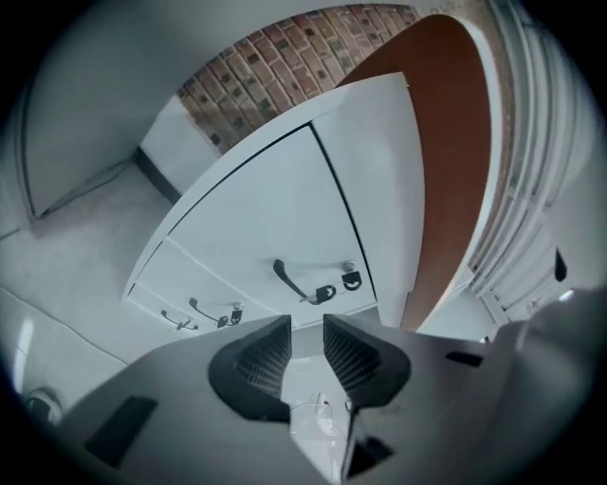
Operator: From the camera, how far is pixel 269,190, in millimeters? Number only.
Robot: 114
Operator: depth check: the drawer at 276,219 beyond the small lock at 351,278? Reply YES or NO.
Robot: NO
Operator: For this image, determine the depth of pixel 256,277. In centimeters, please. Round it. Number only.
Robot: 19
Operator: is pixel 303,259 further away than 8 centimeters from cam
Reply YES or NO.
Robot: YES
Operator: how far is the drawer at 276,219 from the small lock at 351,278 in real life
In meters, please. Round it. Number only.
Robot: 0.11
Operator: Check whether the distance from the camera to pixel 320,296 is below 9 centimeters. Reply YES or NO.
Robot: NO
